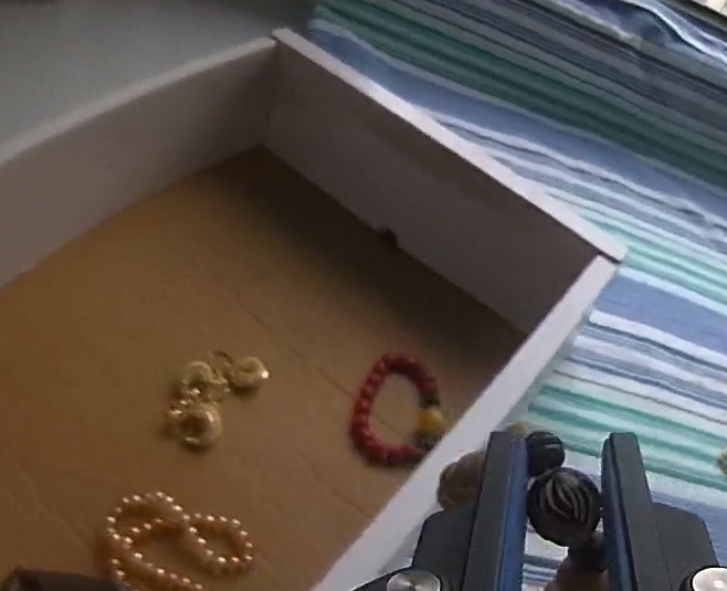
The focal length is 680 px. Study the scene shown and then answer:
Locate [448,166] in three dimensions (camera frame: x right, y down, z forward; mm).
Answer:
(53, -83, 437)

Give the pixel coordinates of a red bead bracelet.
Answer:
(393, 411)

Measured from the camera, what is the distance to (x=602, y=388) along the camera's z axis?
0.447m

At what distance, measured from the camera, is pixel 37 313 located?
15.73 inches

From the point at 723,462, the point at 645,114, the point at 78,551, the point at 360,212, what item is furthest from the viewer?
the point at 645,114

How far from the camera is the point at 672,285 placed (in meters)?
0.537

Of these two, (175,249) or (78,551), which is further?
(175,249)

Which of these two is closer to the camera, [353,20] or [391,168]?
[391,168]

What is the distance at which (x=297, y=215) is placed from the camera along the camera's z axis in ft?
1.642

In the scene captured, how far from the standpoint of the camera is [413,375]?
42.1cm

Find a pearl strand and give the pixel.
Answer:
(172,555)

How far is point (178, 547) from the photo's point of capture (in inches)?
12.77

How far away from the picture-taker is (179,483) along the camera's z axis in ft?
1.146

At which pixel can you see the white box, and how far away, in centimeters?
(565,323), 34.9 centimeters

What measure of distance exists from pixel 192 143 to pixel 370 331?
0.191 metres

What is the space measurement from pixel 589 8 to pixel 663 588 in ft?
2.225

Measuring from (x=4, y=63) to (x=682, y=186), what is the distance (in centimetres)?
69.9

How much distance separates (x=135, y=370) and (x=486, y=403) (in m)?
0.210

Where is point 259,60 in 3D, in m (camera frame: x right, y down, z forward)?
(-0.082, -0.167, 0.476)

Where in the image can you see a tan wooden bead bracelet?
(565, 507)

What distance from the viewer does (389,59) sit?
0.691 meters
